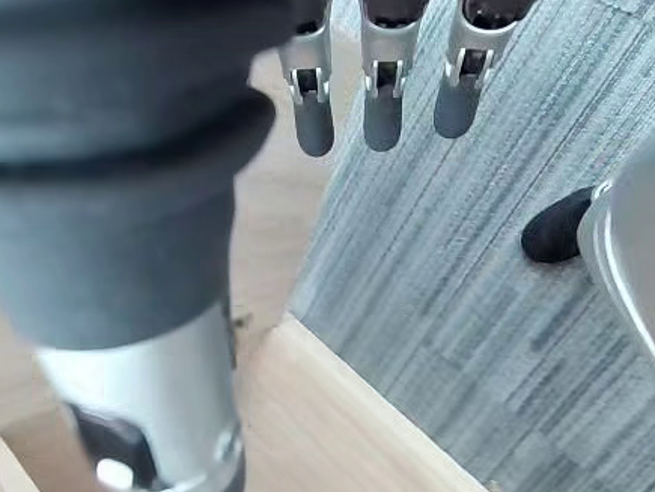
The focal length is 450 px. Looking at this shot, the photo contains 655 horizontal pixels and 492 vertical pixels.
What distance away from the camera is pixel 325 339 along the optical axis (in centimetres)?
75.9

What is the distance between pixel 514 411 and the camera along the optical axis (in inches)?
24.32

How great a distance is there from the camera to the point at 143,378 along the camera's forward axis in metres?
0.083

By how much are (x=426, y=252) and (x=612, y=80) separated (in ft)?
0.989

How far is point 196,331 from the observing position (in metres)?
0.085

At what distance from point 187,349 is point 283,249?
22.71 inches

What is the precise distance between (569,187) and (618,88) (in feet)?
0.396

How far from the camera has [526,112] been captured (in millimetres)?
578

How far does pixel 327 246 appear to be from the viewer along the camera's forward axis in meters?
0.741

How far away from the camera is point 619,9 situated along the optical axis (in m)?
0.524

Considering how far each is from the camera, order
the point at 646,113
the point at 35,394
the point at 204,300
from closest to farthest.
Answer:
the point at 204,300
the point at 35,394
the point at 646,113

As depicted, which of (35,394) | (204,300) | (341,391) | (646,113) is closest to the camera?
(204,300)

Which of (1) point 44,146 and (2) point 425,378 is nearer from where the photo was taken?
(1) point 44,146

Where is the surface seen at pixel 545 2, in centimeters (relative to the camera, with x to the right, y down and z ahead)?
(26.3, -29.5, 55.8)

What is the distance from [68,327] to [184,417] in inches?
1.22

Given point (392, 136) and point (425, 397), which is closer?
point (392, 136)

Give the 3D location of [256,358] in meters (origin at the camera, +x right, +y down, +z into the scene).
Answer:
(-0.116, 0.183, 0.743)

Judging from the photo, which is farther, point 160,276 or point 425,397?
point 425,397

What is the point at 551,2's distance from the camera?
1.823 ft

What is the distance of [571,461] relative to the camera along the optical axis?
586 mm

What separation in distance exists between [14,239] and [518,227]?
1.986 ft

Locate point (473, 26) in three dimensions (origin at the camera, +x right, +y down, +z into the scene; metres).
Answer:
(0.040, -0.061, 0.128)

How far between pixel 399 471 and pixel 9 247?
673mm
